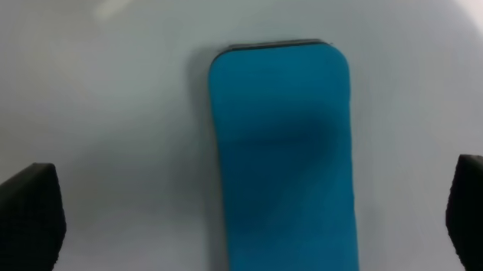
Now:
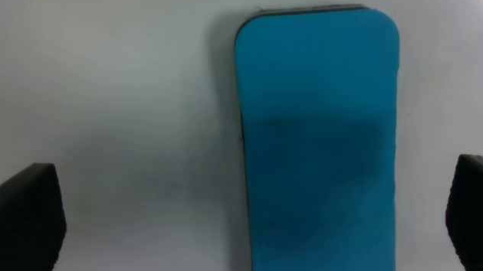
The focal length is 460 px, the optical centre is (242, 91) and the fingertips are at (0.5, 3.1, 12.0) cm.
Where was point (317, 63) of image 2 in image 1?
[280, 91]
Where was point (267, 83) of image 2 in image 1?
[238, 107]
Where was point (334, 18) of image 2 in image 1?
[294, 52]
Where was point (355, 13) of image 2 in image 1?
[311, 47]
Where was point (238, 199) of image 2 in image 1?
[214, 208]
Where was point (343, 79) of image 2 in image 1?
[302, 104]
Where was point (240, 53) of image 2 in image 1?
[213, 82]
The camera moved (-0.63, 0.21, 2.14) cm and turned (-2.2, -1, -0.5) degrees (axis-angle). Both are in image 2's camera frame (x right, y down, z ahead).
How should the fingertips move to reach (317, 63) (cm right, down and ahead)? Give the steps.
In image 1: (280, 91)
Lens distortion: small
Corrected for the turn = (280, 91) rotated by (2.2, 1, 0.5) degrees = (288, 74)
Shift in x = 288 - 317 = -29 px
Pixels from centre = 288 - 242 = 46 px
Depth = (focal length × move right - pixels from centre × move ahead) / shift = (460 × (-0.63) - 46 × 2.14) / (-29) = (-289.8 - 98.44) / (-29) = -388.24 / (-29) = 13.4 cm
Right of the camera = (x - centre x) × depth / focal length = (317 - 242) × 13.4 / 460 = 2.2 cm
Down from the camera = (y - centre y) × depth / focal length = (63 - 91) × 13.4 / 460 = -0.8 cm
Offset = (right, down, depth) - fingertips = (2.2, -0.8, 13.4) - (0.5, 3.1, 12.0) = (1.7, -3.9, 1.4) cm
Between the fingers? no
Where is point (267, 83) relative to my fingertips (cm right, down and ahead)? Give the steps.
In image 1: (238, 107)
Lens distortion: small
Corrected for the turn = (238, 107) rotated by (2.2, 1, 0.5) degrees = (246, 89)
Shift in x = 246 - 267 = -21 px
Pixels from centre = 246 - 242 = 4 px
Depth = (focal length × move right - pixels from centre × move ahead) / shift = (460 × (-0.63) - 4 × 2.14) / (-21) = (-289.8 - 8.56) / (-21) = -298.36 / (-21) = 14.2 cm
Right of the camera = (x - centre x) × depth / focal length = (267 - 242) × 14.2 / 460 = 0.8 cm
Down from the camera = (y - centre y) × depth / focal length = (83 - 91) × 14.2 / 460 = -0.2 cm
Offset = (right, down, depth) - fingertips = (0.8, -0.2, 14.2) - (0.5, 3.1, 12.0) = (0.3, -3.3, 2.2) cm
Between the fingers? no
